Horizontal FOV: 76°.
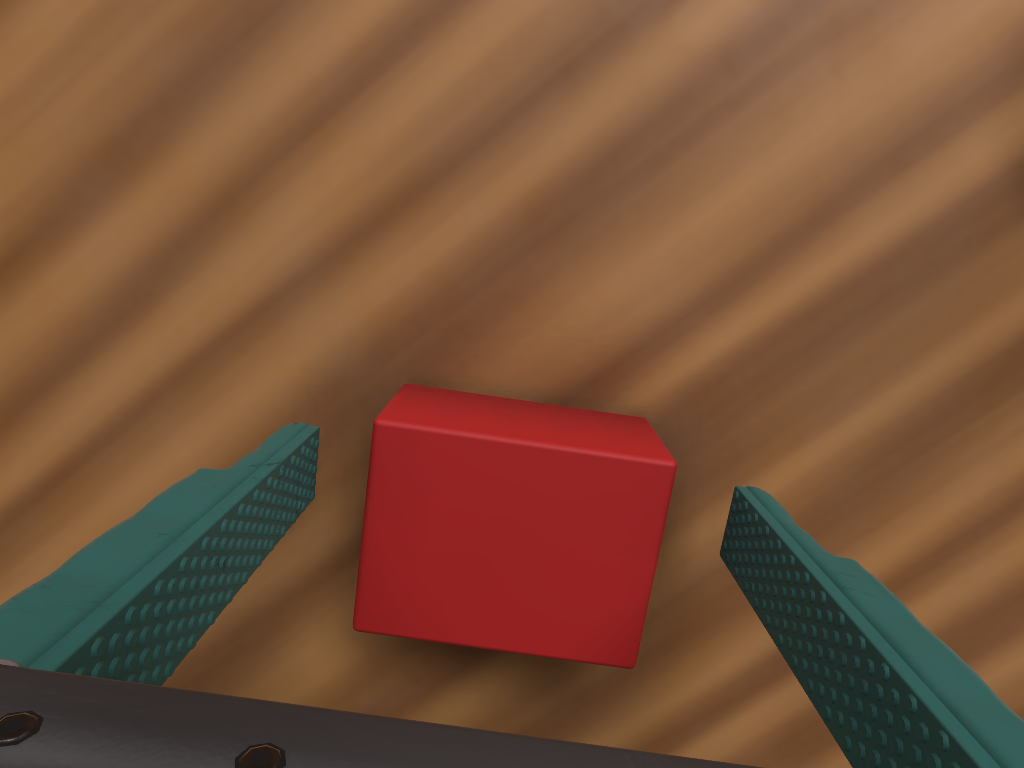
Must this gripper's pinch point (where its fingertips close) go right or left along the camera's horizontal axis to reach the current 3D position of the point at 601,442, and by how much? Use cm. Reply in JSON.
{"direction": "right", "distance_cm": 2.4}

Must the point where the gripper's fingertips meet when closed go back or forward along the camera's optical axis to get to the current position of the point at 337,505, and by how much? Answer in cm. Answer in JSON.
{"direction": "forward", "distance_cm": 4.4}

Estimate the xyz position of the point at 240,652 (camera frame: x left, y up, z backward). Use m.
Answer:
(0.109, -0.108, -0.263)

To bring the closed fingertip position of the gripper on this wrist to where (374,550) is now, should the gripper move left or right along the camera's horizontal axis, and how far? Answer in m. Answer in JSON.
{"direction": "left", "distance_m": 0.045}

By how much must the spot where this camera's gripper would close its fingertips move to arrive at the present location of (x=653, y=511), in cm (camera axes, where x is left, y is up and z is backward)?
(-3.8, -0.4, 1.1)

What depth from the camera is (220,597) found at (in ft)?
0.459

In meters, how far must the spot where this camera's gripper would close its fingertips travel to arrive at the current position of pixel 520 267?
0.078

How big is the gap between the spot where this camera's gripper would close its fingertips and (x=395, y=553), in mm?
43

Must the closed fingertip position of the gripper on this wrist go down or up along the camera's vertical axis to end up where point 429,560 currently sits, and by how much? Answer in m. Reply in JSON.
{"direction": "down", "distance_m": 0.020}

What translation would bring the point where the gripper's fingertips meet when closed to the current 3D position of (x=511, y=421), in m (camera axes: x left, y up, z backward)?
(0.004, 0.022, -0.002)

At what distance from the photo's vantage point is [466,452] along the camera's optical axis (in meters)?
0.191

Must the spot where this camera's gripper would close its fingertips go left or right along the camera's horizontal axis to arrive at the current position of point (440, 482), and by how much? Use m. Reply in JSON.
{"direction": "left", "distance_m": 0.024}

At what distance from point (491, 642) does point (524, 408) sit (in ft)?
0.249

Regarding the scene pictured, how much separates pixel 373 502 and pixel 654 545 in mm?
85

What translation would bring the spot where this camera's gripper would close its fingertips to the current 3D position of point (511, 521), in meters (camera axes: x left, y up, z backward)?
(0.004, -0.007, 0.010)

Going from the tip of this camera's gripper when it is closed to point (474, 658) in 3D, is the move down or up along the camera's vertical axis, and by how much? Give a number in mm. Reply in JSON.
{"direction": "down", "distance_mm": 76}

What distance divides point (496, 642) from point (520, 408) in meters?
0.075

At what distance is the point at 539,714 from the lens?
26.7 centimetres

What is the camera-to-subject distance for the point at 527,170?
22.2 centimetres

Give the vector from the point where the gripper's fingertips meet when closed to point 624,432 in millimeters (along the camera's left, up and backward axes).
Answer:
(-33, 18, -9)
